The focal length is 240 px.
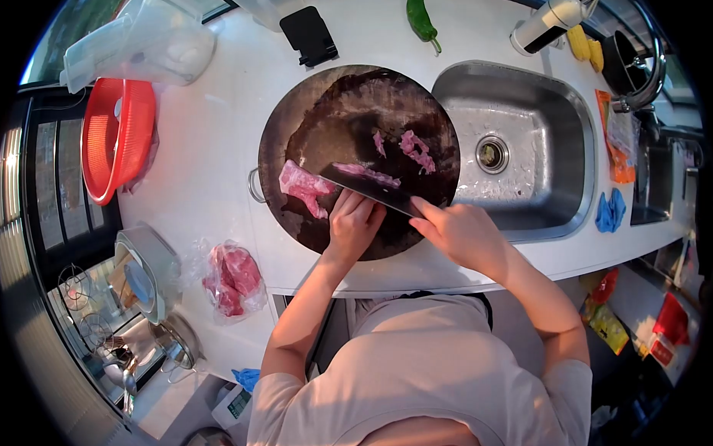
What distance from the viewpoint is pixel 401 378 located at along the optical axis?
19.8 centimetres

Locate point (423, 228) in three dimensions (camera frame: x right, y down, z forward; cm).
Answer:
(8.4, 0.7, 28.5)

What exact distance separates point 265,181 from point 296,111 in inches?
5.31

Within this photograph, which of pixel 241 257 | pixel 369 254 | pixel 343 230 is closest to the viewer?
pixel 343 230

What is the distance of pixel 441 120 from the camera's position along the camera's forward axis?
1.087 ft

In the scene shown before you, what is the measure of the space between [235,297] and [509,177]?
0.800 m

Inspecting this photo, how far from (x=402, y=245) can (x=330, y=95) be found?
0.277 metres

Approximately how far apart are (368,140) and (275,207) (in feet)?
0.648

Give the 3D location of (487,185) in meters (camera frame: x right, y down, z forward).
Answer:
(0.369, -0.105, 0.586)

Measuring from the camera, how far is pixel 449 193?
0.362m

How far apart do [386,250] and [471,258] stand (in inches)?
6.97

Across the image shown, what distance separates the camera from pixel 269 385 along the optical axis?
24.1 centimetres

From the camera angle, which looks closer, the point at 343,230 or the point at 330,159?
the point at 343,230

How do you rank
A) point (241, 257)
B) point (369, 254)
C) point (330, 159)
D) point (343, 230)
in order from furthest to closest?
point (241, 257) → point (369, 254) → point (330, 159) → point (343, 230)

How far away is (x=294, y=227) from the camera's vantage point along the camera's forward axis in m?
0.410

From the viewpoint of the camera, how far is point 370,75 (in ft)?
1.062

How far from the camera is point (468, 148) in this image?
57.2 centimetres

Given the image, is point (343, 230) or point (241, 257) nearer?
point (343, 230)

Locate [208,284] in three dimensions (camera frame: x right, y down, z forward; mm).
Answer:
(-334, 140, 443)

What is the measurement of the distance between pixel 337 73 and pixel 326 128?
9.7cm

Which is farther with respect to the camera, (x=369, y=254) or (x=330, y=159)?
(x=369, y=254)

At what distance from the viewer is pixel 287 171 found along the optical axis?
0.365 m

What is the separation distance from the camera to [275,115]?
0.359 metres
